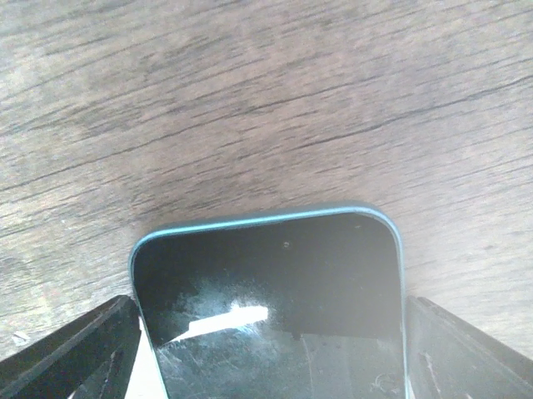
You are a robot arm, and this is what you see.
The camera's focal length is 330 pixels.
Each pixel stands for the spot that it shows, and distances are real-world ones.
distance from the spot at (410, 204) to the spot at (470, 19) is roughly 2 inches
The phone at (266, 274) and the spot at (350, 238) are 1 inch apart.
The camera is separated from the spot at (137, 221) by 4 inches.
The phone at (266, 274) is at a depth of 3 inches.
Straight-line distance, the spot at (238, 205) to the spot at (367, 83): 2 inches.
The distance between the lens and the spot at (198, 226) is 3 inches.
